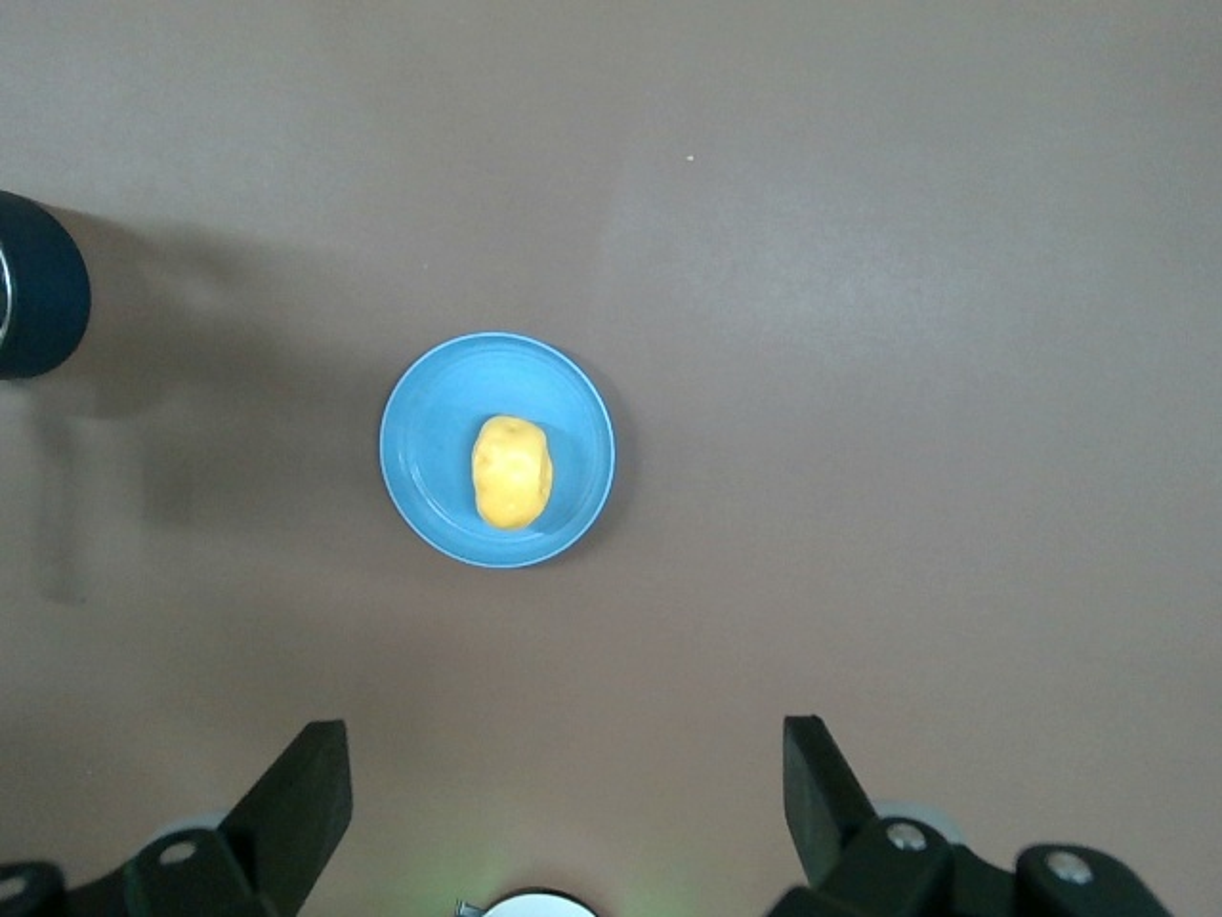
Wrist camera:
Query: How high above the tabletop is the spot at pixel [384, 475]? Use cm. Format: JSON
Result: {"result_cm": 2.2}
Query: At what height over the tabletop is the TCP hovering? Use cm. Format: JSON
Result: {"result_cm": 47.1}
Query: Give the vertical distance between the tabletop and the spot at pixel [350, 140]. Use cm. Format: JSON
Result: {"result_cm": 0.0}
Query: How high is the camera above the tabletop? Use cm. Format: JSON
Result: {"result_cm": 62.0}
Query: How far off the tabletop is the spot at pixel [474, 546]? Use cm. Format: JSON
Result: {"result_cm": 1.5}
